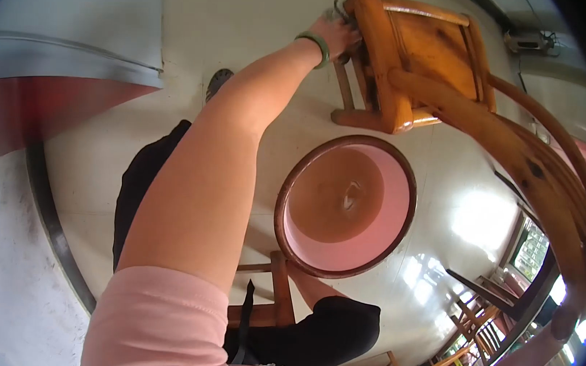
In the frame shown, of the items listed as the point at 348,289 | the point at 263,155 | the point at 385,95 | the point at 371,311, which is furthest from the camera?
the point at 348,289

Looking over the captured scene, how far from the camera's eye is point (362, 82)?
1.309 feet

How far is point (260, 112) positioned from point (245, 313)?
406 millimetres

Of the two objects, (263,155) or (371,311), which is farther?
(263,155)

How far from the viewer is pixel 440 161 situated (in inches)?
29.51

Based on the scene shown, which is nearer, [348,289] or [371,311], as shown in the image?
[371,311]

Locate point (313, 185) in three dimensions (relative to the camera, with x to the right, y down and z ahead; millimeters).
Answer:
(60, 7, 669)

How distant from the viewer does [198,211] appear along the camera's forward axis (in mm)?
121

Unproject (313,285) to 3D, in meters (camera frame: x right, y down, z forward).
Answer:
(0.064, 0.298, 0.603)

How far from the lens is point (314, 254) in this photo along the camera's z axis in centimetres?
60.8

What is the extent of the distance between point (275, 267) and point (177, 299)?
611 millimetres

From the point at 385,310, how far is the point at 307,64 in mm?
1228

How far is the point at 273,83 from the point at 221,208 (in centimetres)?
14.8

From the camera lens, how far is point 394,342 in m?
1.137

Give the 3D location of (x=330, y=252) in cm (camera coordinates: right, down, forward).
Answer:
(11.2, 20.2, 62.2)

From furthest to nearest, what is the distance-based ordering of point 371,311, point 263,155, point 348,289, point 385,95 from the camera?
point 348,289 > point 263,155 > point 371,311 > point 385,95

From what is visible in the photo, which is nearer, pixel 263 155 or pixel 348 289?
pixel 263 155

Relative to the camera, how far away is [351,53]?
15.10 inches

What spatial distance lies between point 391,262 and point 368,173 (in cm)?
47.0

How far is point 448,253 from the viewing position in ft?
2.917

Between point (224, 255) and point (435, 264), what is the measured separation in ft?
8.512

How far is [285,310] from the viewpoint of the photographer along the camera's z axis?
493 mm

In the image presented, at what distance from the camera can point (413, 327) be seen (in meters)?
1.187
